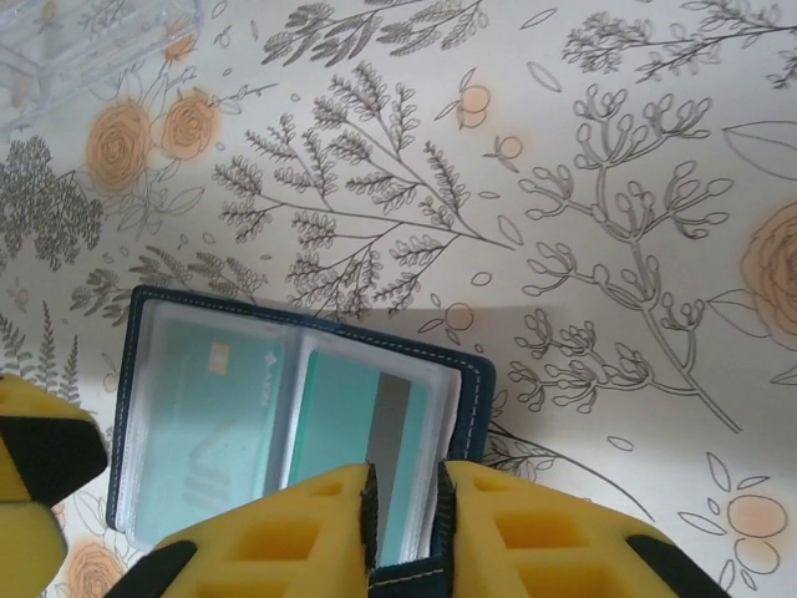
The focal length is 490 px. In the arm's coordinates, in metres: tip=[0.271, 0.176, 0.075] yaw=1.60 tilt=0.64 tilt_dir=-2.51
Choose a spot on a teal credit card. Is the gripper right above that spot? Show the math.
Teal credit card: pixel (214, 385)
Going straight down, the gripper lands at: (470, 436)
Error right in the image ≈ -0.095 m
Error up in the image ≈ 0.012 m
Image right, in the arm's axes = (cos(yaw), sin(yaw)) = (cos(1.60), sin(1.60)) = (-0.029, 1.000)
Image up, in the arm's axes = (-sin(yaw), cos(yaw)) = (-1.000, -0.029)
Move = error right * image right + error up * image up = -0.095 * (-0.029, 1.000) + 0.012 * (-1.000, -0.029) = (-0.009, -0.095) m
Goal = tip + move = (0.271, 0.176) + (-0.009, -0.095) = (0.262, 0.081) m
Length of the move = sqrt((-0.009)^2 + (-0.095)^2) = 0.095 m
Lined up (within 0.02 m)? 0.095 >= 0.02, so no
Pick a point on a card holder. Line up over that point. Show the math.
Card holder: pixel (244, 399)
Going straight down, the gripper lands at: (470, 436)
Error right in the image ≈ -0.082 m
Error up in the image ≈ 0.007 m
Image right, in the arm's axes = (cos(yaw), sin(yaw)) = (cos(1.60), sin(1.60)) = (-0.029, 1.000)
Image up, in the arm's axes = (-sin(yaw), cos(yaw)) = (-1.000, -0.029)
Move = error right * image right + error up * image up = -0.082 * (-0.029, 1.000) + 0.007 * (-1.000, -0.029) = (-0.005, -0.082) m
Goal = tip + move = (0.271, 0.176) + (-0.005, -0.082) = (0.266, 0.094) m
Length of the move = sqrt((-0.005)^2 + (-0.082)^2) = 0.082 m
Lined up to begin with (within 0.02 m)? 0.082 >= 0.02, so no
